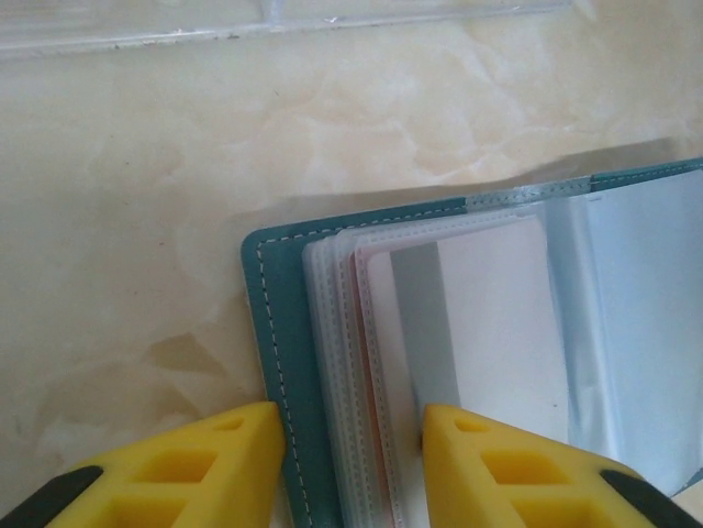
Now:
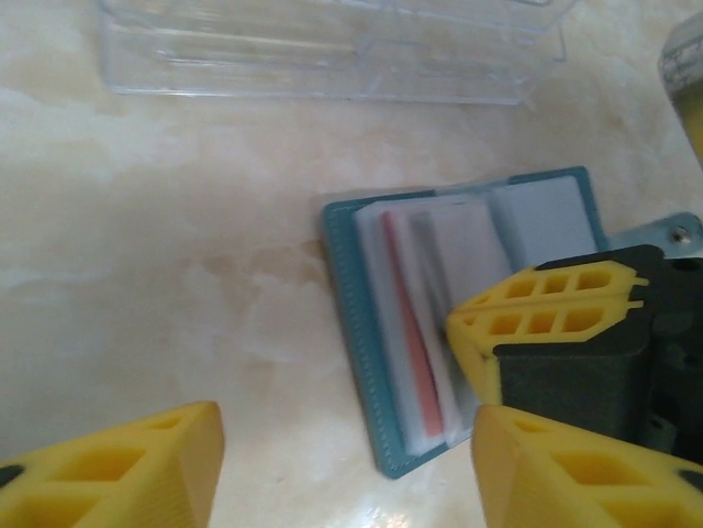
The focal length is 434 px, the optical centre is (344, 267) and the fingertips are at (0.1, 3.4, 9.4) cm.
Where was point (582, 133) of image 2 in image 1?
[672, 51]
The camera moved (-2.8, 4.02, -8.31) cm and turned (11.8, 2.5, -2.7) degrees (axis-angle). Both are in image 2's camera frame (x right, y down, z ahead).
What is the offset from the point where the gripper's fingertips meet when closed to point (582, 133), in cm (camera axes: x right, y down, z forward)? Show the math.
In image 1: (672, 51)
Lens distortion: small
Without the rotation = (672, 51) rotated by (-11.8, -2.5, 2.7) degrees = (629, 171)
Shift in x = 629 - 582 = 47 px
Pixels from centre = 629 - 344 = 285 px
Depth = (focal length * move right - pixels from centre * move ahead) / shift = (434 * (-2.8) - 285 * (-8.31)) / 47 = (-1215.2 - (-2368.35)) / 47 = 1153.15 / 47 = 24.5 cm
Right of the camera: about 13.6 cm
Down from the camera: about -7.7 cm
Offset = (right, down, depth) - fingertips = (13.6, -7.7, 24.5) - (0.1, 3.4, 9.4) = (13.5, -11.1, 15.1) cm
Is that point where the fingertips would close? no
